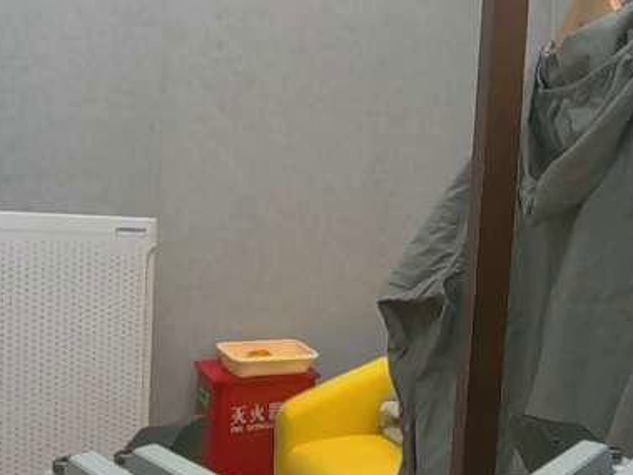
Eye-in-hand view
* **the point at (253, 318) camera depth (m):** 2.16
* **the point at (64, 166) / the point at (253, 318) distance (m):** 0.74
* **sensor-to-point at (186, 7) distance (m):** 2.01
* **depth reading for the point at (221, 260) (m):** 2.10
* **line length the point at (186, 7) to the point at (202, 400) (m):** 1.18
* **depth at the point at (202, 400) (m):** 1.98
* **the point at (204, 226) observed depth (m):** 2.07
